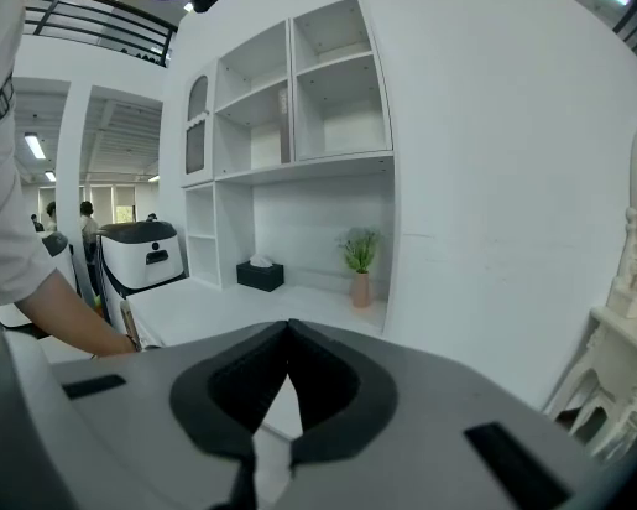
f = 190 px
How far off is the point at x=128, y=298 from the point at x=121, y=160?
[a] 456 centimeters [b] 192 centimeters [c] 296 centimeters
a
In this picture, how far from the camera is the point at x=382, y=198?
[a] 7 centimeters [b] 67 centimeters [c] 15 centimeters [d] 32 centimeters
b
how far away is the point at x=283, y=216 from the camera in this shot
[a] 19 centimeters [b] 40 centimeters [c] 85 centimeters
c
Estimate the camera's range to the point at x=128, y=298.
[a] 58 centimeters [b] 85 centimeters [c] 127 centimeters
a
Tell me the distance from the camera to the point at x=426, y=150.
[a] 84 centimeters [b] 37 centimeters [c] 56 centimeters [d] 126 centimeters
c
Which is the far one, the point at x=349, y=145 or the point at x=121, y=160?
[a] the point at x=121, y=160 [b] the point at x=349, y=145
a
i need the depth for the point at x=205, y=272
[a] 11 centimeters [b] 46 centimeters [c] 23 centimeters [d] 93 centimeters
d
